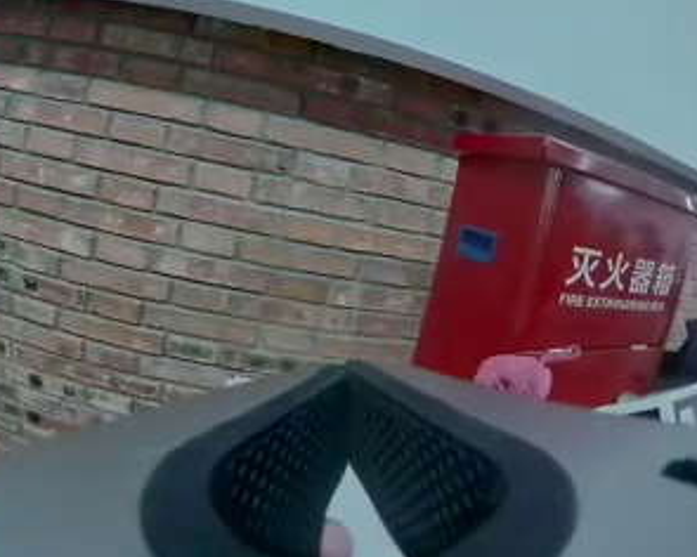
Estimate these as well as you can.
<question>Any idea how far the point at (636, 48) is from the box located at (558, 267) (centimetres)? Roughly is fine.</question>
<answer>Straight line: 67 centimetres.</answer>
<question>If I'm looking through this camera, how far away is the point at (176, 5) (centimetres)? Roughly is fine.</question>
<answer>Around 45 centimetres.</answer>
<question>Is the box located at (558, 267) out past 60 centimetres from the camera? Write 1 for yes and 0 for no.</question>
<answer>0</answer>
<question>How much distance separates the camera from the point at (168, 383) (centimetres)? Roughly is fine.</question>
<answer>Close to 74 centimetres.</answer>
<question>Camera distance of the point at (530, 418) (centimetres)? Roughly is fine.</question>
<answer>Close to 8 centimetres.</answer>
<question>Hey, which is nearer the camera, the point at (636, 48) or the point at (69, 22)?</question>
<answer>The point at (69, 22) is closer.</answer>
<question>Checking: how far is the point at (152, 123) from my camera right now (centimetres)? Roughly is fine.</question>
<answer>Its depth is about 58 centimetres.</answer>
